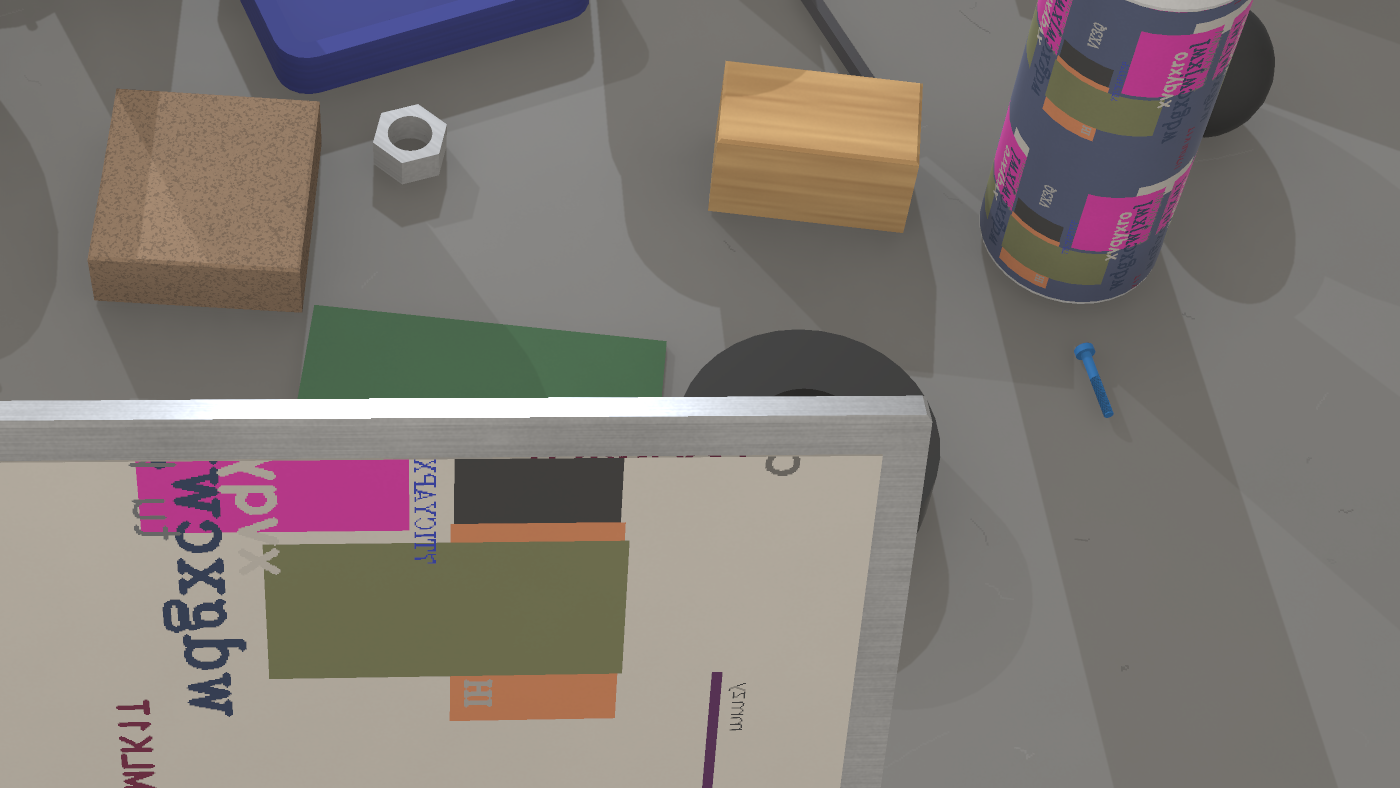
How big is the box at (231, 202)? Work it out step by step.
Physical size ~ 5.9 cm
Opposite edges: (99, 194), (313, 207)
Size in pixels = sqrt((313 - 99)**2 + (207 - 194)**2) = 214 px
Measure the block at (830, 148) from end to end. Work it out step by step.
Physical size ~ 5.8 cm
Opposite edges: (715, 135), (919, 158)
Size in pixels = sqrt((919 - 715)**2 + (158 - 135)**2) = 205 px
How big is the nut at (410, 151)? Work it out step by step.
Physical size ~ 2.3 cm
Opposite edges: (410, 106), (410, 181)
Size in pixels = 181 - 106 = 75 px
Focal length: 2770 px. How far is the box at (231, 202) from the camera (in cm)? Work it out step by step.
Distance from the camera = focal length * physical size / size in pixels = 2770 * 5.9 / 214 = 76.4 cm
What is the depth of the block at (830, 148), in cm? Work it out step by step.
Distance from the camera = focal length * physical size / size in pixels = 2770 * 5.8 / 205 = 78.4 cm
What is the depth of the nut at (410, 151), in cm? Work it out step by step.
Distance from the camera = focal length * physical size / size in pixels = 2770 * 2.3 / 75 = 84.9 cm
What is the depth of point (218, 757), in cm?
57.7
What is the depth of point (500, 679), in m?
0.570
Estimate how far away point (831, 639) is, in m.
0.571
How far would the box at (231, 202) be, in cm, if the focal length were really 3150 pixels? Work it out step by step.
Distance from the camera = focal length * physical size / size in pixels = 3150 * 5.9 / 214 = 86.8 cm
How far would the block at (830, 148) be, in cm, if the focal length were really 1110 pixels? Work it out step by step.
Distance from the camera = focal length * physical size / size in pixels = 1110 * 5.8 / 205 = 31.4 cm
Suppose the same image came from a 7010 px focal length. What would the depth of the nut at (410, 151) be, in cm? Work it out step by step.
Distance from the camera = focal length * physical size / size in pixels = 7010 * 2.3 / 75 = 215.0 cm
